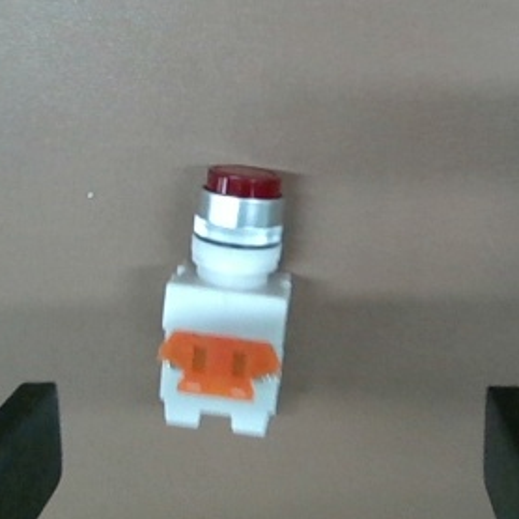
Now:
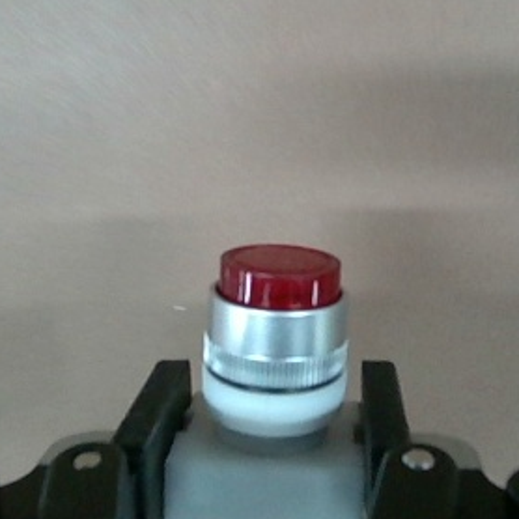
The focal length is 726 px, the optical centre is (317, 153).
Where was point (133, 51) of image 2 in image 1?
out of view
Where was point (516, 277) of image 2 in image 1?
[403, 179]
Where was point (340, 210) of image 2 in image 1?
[243, 110]
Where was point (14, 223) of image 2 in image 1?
out of view
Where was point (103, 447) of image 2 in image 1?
on the gripper
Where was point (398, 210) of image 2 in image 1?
[296, 112]
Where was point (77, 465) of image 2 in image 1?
on the gripper
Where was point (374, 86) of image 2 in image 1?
out of view
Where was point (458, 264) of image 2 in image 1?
[350, 165]
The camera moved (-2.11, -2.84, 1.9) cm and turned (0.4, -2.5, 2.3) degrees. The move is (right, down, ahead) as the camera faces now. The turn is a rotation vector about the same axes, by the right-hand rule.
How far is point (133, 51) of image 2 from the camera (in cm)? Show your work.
Match in image 1: out of view, so can't triangulate
Estimated depth ≈ 21.2 cm
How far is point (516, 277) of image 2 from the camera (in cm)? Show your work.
Match in image 1: (403, 179)
Lens distortion: small
With the camera's turn undone = (403, 179) rotated by (-0.4, 2.5, -2.3) degrees = (436, 180)
Shift in y = 180 − 277 = -97 px
Pixels from centre = 180 − 153 = 27 px
Depth = (focal length × move down − pixels from centre × move ahead) ÷ shift = (726 × (-2.84) − 27 × 1.9) ÷ (-97) = (-2061.84 − 51.3) ÷ (-97) = -2113.14 ÷ (-97) = 21.8 cm
